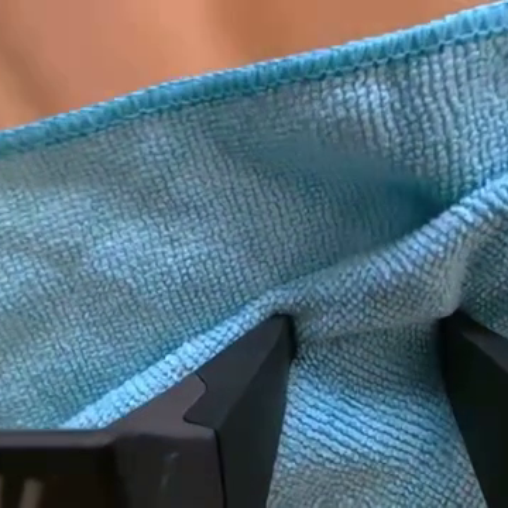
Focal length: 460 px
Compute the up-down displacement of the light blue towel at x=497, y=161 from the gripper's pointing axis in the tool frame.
41 mm up.
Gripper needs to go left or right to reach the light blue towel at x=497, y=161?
Right.
